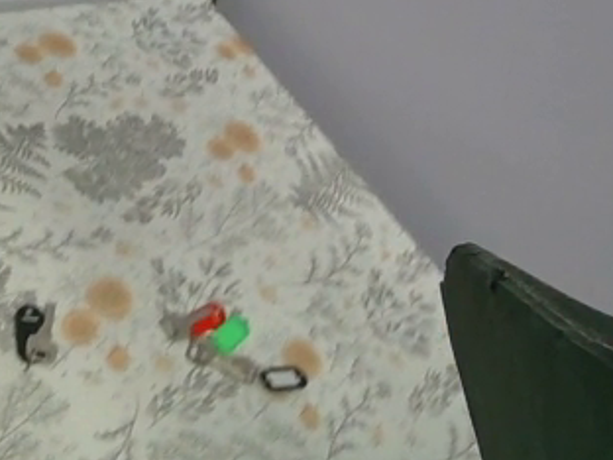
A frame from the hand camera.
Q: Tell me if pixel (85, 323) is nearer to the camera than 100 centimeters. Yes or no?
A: yes
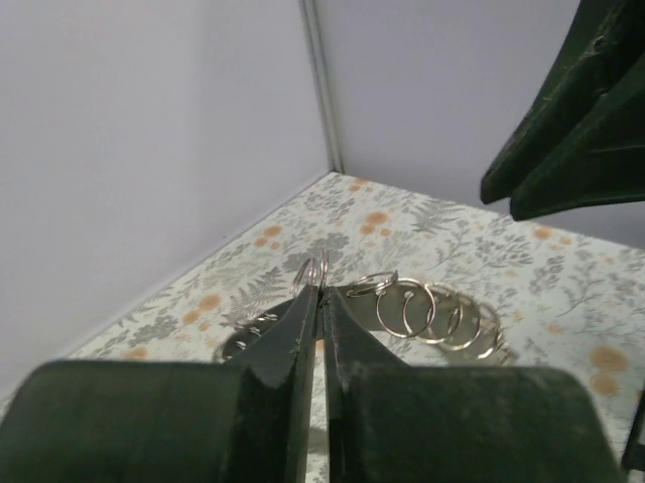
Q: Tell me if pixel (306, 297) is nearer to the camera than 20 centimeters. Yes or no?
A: yes
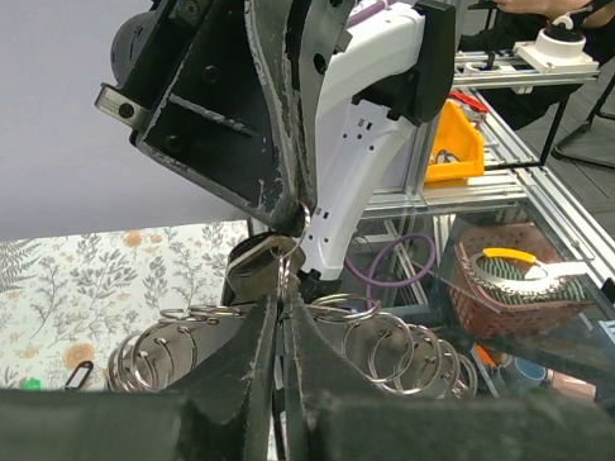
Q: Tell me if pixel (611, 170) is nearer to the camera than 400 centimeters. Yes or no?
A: yes
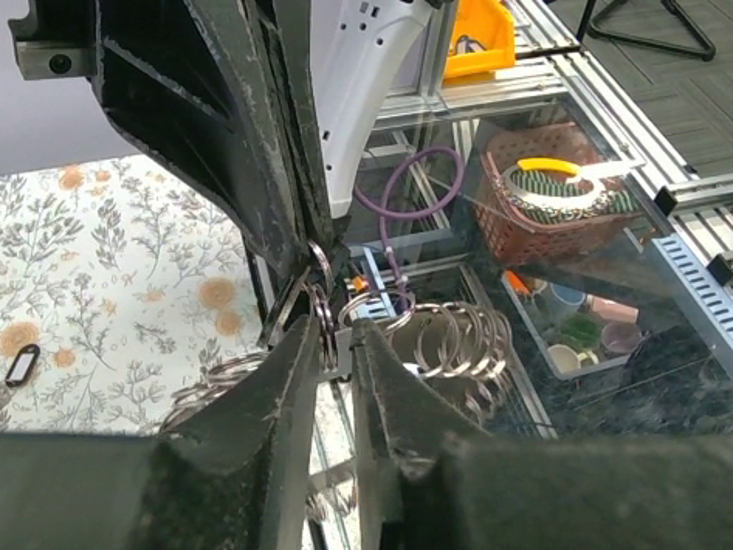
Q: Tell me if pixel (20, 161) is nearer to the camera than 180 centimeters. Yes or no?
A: yes
